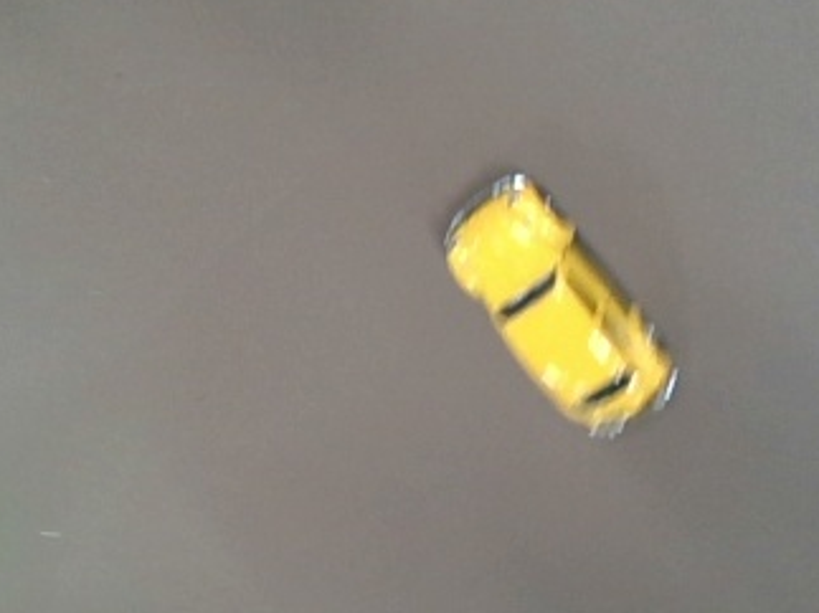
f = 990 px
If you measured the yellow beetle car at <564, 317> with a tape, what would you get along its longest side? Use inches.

4.3 in.

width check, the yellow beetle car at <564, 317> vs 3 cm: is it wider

Yes.

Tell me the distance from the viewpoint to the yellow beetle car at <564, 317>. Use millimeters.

378 mm.

